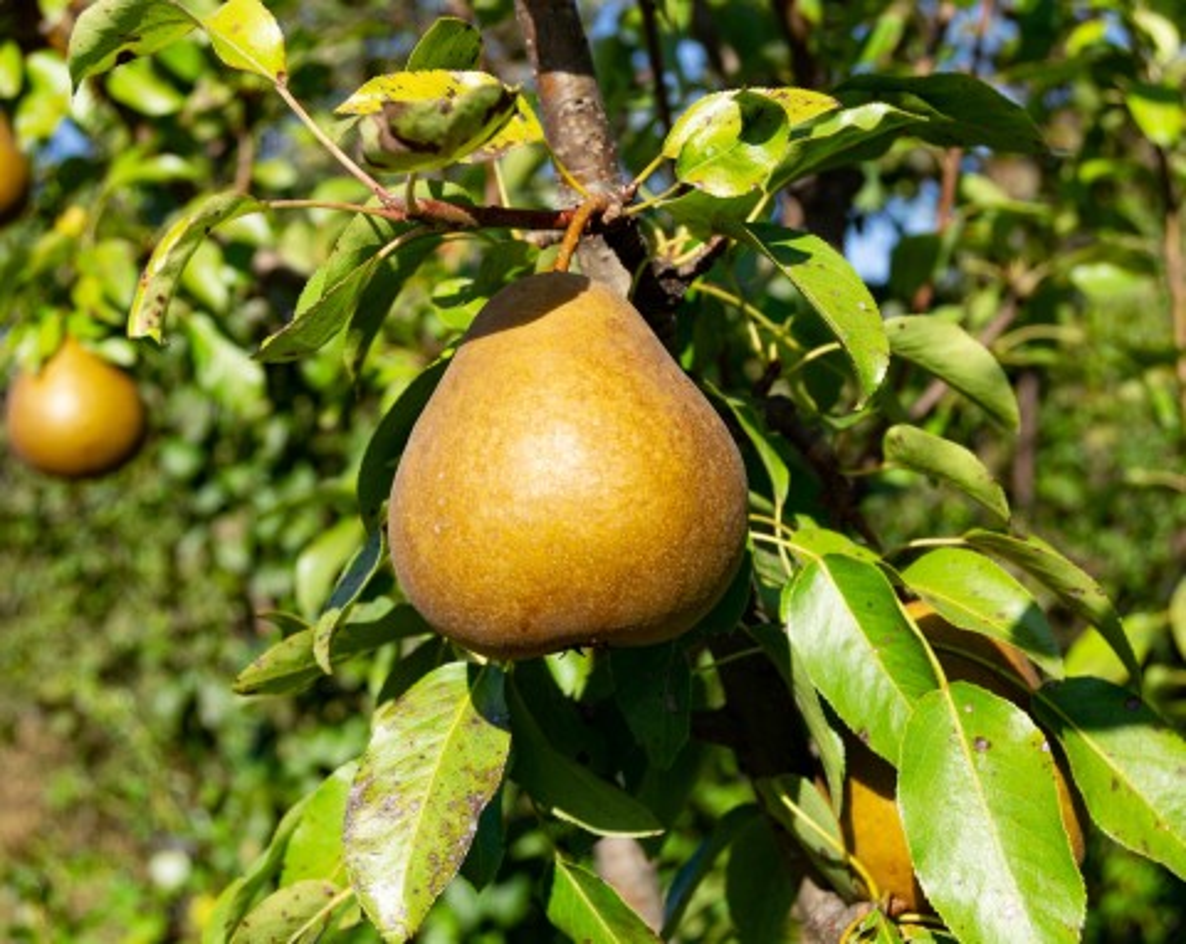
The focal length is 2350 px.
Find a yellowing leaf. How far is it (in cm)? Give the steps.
Pixel: (431, 117)
Opposite edges: (339, 112), (520, 107)
Span in the image = √((520 - 339)² + (112 - 107)²) = 181 px
Actual span ≈ 3.9 cm
Depth = focal length × actual span / span in the image = 2350 × 3.9 / 181 = 50.6 cm
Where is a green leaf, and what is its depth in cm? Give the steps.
Pixel: (950, 109)
Opposite edges: (846, 80), (1041, 137)
Span in the image = √((1041 - 846)² + (137 - 80)²) = 203 px
Actual span ≈ 5.4 cm
Depth = focal length × actual span / span in the image = 2350 × 5.4 / 203 = 62.5 cm
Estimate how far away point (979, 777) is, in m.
0.559
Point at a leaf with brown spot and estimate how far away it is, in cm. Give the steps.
Pixel: (179, 258)
Opposite edges: (129, 334), (228, 193)
Span in the image = √((228 - 129)² + (334 - 193)²) = 172 px
Actual span ≈ 4.1 cm
Depth = focal length × actual span / span in the image = 2350 × 4.1 / 172 = 56.0 cm
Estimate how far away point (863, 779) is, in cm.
62.6
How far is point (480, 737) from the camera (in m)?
0.581
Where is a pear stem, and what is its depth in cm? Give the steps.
Pixel: (576, 231)
Opposite edges: (554, 270), (599, 193)
Span in the image = √((599 - 554)² + (270 - 193)²) = 89 px
Actual span ≈ 2.1 cm
Depth = focal length × actual span / span in the image = 2350 × 2.1 / 89 = 55.4 cm
